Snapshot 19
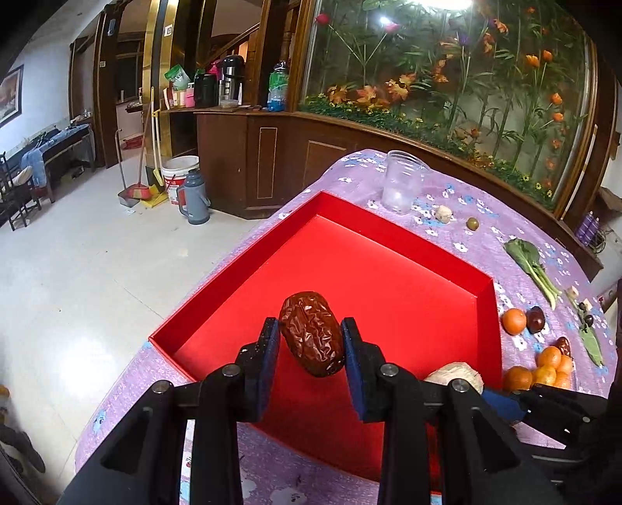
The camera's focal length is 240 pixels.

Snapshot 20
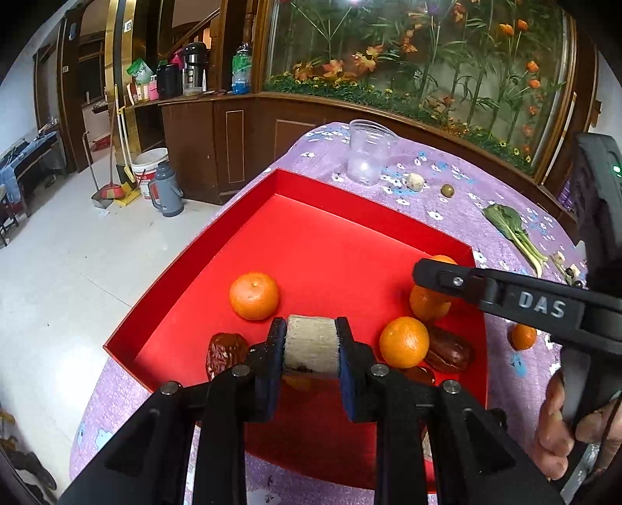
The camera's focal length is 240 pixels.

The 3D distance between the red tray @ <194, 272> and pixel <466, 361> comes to 21.4 cm.
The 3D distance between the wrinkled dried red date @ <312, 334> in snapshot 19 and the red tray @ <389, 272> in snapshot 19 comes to 16.2 cm.
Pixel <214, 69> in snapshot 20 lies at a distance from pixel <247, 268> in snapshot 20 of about 152.1 cm.
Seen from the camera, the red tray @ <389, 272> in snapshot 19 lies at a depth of 24.0 cm.
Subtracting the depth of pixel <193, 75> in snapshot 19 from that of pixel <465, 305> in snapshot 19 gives -99.2 cm.
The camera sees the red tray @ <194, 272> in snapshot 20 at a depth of 17.0 cm.
